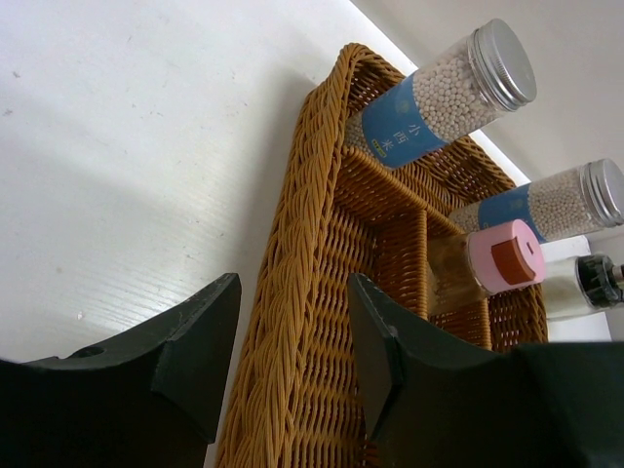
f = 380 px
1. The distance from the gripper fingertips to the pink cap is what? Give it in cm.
17.7 cm
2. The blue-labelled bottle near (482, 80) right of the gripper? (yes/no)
yes
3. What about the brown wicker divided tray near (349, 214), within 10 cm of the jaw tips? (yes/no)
no
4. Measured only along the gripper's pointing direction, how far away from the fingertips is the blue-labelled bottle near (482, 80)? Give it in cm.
14.1 cm
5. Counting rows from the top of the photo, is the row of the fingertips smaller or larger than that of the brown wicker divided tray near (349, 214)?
larger
